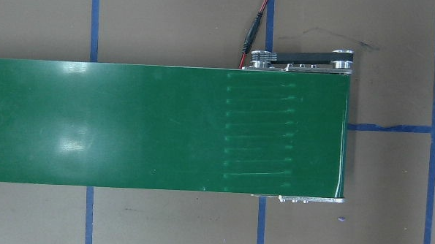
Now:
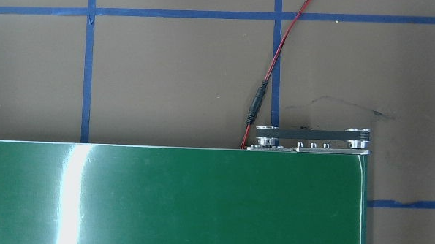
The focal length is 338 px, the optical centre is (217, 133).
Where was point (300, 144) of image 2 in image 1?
[289, 64]
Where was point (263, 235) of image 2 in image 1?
[255, 145]
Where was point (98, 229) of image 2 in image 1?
[108, 138]
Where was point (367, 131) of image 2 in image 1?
[351, 52]
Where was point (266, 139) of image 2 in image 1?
[260, 63]
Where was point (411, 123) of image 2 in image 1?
[394, 53]
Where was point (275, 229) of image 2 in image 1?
[266, 140]
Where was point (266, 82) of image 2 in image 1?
[261, 13]
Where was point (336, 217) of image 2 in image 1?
[321, 129]
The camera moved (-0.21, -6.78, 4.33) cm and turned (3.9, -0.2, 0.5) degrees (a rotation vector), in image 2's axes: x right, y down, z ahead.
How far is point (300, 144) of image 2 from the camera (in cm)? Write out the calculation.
In image 1: (289, 64)
Lens distortion: small
Corrected for the turn = (289, 64) rotated by (-3.9, 0.2, -0.5) degrees = (289, 87)
Parallax in y = 87 − 144 = -57 px
Pixels from centre = 87 − 133 = -46 px
Depth = (focal length × move down − pixels from centre × move ahead) ÷ parallax = (338 × (-6.78) − (-46) × 4.33) ÷ (-57) = (-2291.64 − (-199.18)) ÷ (-57) = -2092.46 ÷ (-57) = 36.7 cm
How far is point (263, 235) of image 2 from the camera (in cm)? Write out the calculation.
In image 1: (255, 145)
Lens distortion: small
Corrected for the turn = (255, 145) rotated by (-3.9, 0.2, -0.5) degrees = (257, 168)
Parallax in y = 168 − 235 = -67 px
Pixels from centre = 168 − 133 = 35 px
Depth = (focal length × move down − pixels from centre × move ahead) ÷ parallax = (338 × (-6.78) − 35 × 4.33) ÷ (-67) = (-2291.64 − 151.55) ÷ (-67) = -2443.19 ÷ (-67) = 36.5 cm
